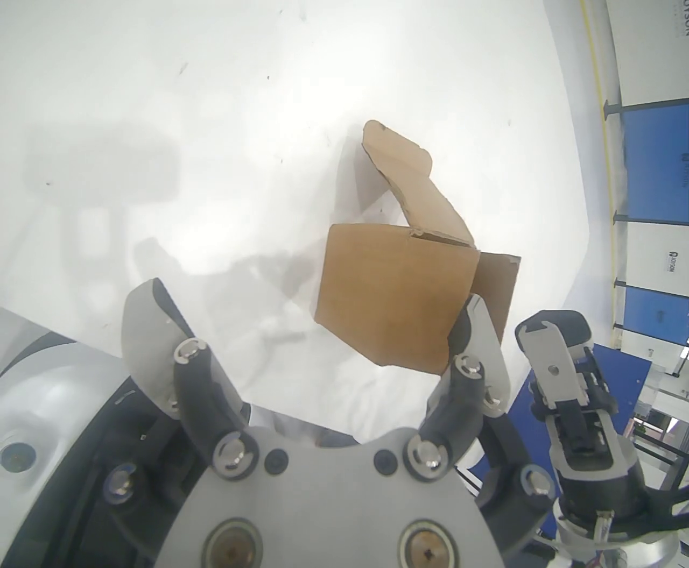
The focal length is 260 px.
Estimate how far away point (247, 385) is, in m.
0.198
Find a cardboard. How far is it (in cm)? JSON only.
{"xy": [395, 289], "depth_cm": 14.3}
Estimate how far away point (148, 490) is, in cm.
6.2
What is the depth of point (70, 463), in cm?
40.2
